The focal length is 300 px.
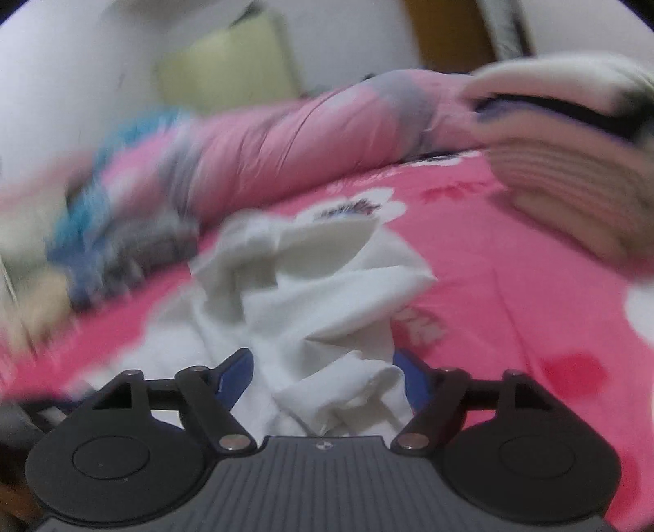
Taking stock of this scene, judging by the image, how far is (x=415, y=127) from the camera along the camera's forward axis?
2.274ft

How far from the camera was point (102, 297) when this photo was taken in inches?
20.25

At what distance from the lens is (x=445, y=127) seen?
687 mm

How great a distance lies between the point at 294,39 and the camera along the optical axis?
1.92 m

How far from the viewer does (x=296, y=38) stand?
1918 mm

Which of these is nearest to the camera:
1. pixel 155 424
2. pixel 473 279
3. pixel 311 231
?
pixel 155 424

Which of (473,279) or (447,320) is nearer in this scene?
(447,320)

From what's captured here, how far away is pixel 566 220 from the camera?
24.5cm

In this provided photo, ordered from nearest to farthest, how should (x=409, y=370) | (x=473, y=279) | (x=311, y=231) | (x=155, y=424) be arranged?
(x=155, y=424) → (x=409, y=370) → (x=311, y=231) → (x=473, y=279)

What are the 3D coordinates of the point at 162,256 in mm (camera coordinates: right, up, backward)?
(-332, 51, -564)

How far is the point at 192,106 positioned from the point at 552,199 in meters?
2.44

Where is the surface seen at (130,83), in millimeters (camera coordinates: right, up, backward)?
(-1507, 1530, -1631)

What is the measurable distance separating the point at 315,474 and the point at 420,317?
205mm

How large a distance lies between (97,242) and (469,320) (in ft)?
2.71

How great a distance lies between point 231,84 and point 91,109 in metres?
1.05

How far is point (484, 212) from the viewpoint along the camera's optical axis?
1.276 ft

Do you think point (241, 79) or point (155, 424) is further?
point (241, 79)

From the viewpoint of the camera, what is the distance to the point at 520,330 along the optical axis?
190mm

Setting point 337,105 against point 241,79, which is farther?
point 241,79

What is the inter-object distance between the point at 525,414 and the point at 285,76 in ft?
8.01

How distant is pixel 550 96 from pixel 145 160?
80.1 centimetres

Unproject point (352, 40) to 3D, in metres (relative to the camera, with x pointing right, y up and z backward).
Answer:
(0.211, 1.897, -1.861)

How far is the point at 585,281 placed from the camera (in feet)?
0.68
